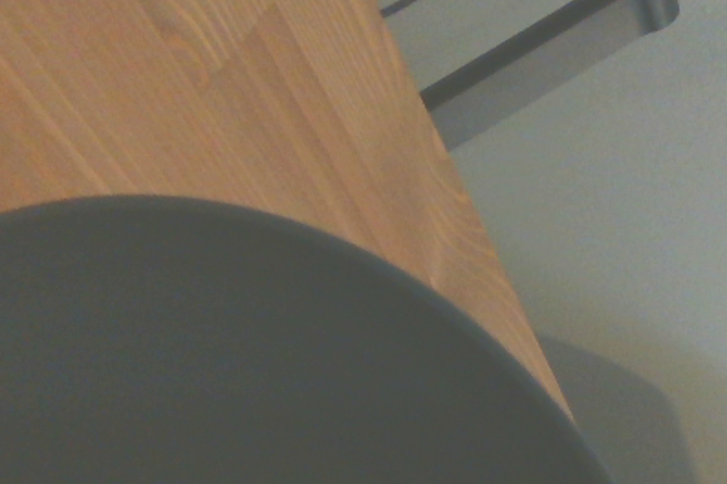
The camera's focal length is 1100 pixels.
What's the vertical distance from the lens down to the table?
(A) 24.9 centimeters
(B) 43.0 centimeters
(A) 24.9 centimeters
